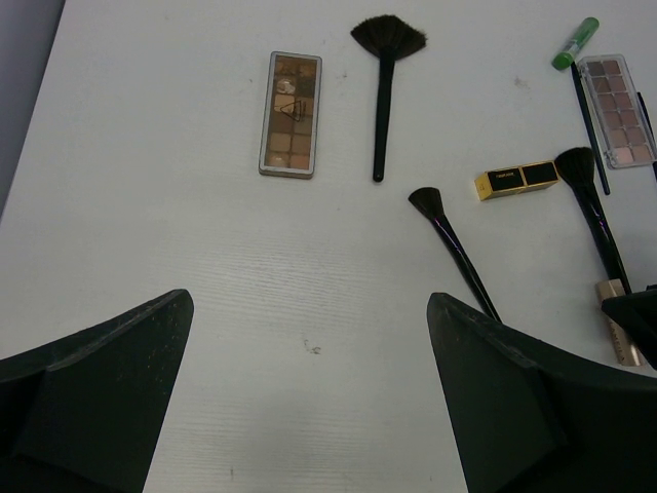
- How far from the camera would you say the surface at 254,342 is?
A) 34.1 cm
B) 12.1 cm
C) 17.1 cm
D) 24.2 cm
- A)
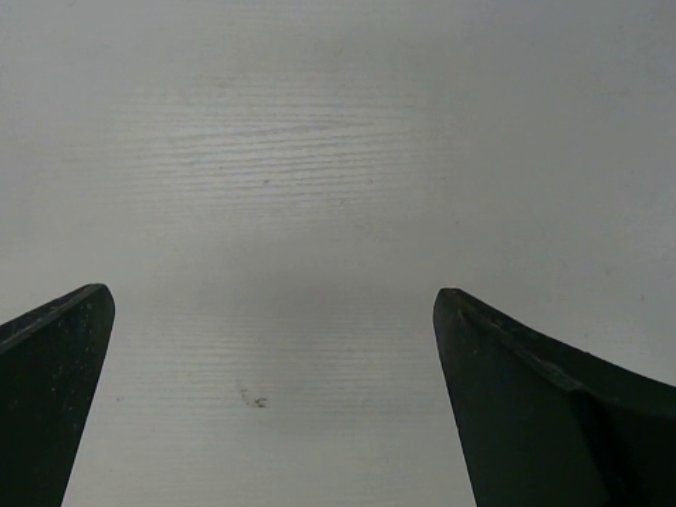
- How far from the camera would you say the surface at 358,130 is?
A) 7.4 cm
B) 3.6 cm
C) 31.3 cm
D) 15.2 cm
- C)
